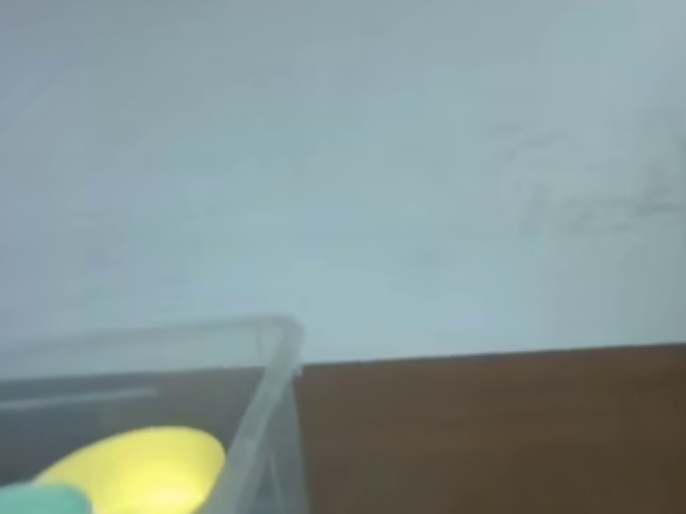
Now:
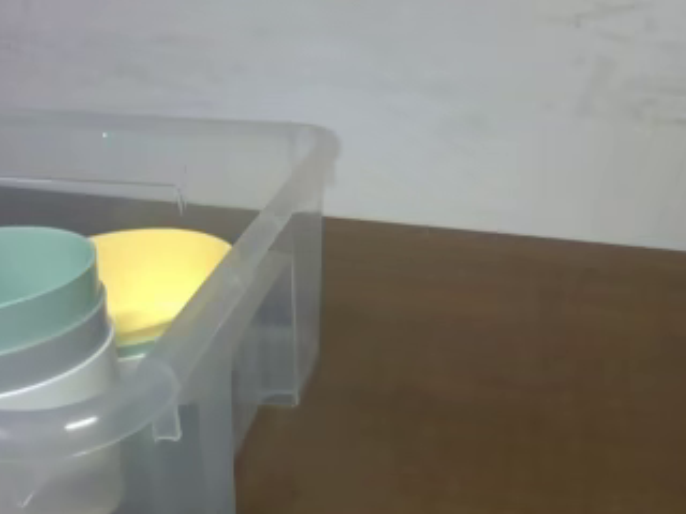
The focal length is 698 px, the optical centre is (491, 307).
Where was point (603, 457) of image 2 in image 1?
out of view
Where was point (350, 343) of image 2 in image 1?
[340, 505]
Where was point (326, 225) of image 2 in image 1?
[303, 386]
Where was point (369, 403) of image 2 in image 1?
out of view
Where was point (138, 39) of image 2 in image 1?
[105, 231]
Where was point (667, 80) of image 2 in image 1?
[600, 197]
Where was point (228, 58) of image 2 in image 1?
[191, 236]
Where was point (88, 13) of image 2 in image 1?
[56, 215]
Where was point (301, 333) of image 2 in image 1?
out of view
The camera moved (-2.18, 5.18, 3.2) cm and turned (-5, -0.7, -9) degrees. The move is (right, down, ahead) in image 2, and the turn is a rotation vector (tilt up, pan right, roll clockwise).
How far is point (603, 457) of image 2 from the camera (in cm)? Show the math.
Match in image 1: out of view, so can't triangulate
Depth by eye ≈ 36.6 cm
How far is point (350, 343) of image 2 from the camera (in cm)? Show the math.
Match in image 1: (340, 505)
Lens distortion: small
With the camera's turn undone = (340, 505) rotated by (5, 0.7, 9) degrees = (328, 416)
Parallax in y = 416 - 343 = 73 px
Pixels from centre = 416 - 307 = 109 px
Depth = (focal length × move down - pixels from centre × move ahead) / parallax = (698 × 5.18 - 109 × 3.2) / 73 = (3615.64 - 348.8) / 73 = 3266.84 / 73 = 44.8 cm
